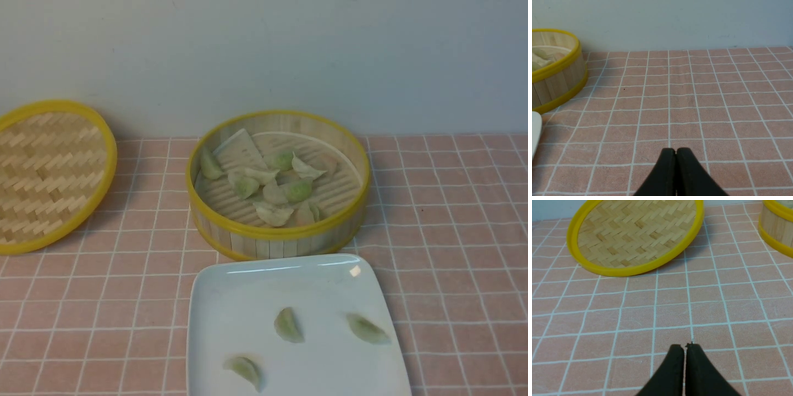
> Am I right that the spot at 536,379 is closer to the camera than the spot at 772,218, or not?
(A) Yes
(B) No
A
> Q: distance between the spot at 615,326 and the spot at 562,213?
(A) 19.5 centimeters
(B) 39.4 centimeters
B
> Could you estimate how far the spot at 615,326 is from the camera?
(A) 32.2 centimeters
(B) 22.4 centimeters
A
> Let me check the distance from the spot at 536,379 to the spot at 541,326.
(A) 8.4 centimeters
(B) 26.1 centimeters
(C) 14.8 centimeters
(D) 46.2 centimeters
A
